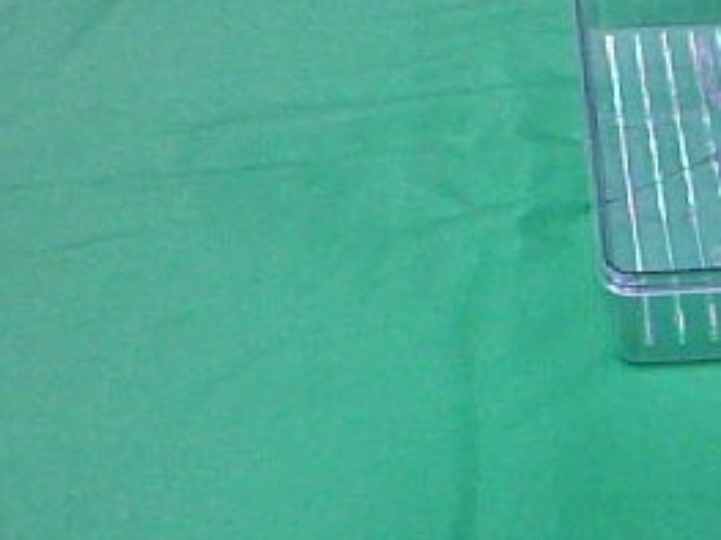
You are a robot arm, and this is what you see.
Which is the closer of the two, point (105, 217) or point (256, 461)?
point (256, 461)
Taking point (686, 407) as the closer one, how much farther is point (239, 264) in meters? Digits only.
0.068
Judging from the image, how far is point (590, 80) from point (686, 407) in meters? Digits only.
0.114
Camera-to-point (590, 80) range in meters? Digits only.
0.452
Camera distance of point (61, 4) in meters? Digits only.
0.608
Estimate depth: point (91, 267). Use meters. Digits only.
0.502
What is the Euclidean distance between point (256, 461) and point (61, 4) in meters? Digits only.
0.261
